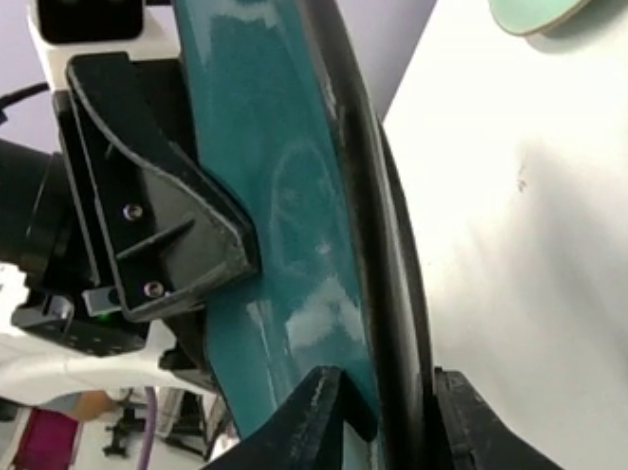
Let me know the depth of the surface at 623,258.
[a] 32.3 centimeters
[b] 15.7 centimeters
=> [a] 32.3 centimeters
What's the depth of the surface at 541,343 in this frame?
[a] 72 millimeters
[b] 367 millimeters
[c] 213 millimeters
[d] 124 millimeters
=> [b] 367 millimeters
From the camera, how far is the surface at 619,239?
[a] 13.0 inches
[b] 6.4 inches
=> [a] 13.0 inches
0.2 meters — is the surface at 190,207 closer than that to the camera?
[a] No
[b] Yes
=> [a] No
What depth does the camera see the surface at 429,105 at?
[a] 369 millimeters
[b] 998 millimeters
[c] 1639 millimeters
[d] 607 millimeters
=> [d] 607 millimeters
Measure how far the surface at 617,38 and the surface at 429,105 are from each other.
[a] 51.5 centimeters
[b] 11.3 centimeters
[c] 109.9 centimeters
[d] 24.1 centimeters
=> [d] 24.1 centimeters
